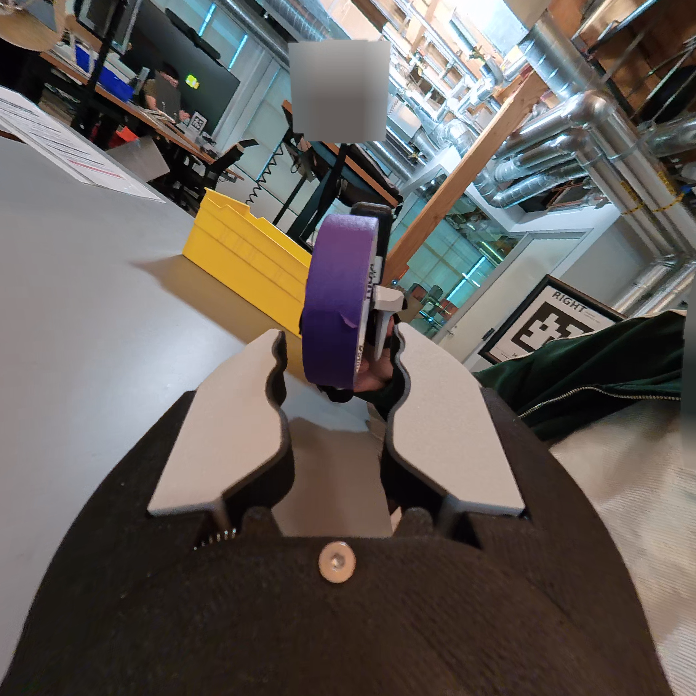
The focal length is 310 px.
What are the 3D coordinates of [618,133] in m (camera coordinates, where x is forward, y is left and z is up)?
(2.054, -1.751, 1.381)

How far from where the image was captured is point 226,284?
1.544ft

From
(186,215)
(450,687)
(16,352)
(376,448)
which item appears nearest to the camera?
(450,687)

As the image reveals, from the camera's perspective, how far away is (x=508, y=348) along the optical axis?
0.974 meters

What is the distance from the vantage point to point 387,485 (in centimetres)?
7.6

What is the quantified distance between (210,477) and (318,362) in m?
0.082

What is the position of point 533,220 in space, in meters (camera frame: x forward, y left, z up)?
(3.905, -2.302, 1.572)

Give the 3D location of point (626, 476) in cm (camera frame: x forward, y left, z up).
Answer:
(26.9, -24.2, -11.2)

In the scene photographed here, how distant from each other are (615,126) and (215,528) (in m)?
3.007

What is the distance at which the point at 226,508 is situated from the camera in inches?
2.43

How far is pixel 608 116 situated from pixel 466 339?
2.194m

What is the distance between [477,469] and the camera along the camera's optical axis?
0.225 ft

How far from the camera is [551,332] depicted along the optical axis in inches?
36.65

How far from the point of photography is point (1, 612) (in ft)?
0.313

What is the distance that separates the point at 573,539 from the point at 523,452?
0.020 m

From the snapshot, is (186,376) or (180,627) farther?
(186,376)

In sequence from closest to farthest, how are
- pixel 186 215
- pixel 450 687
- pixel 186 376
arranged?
pixel 450 687, pixel 186 376, pixel 186 215

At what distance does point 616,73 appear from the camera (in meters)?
2.540

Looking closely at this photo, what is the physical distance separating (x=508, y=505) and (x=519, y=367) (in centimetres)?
42.9

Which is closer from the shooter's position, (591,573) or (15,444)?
(591,573)

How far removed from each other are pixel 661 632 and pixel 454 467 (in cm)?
28.0

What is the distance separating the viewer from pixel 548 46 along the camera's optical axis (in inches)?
82.17
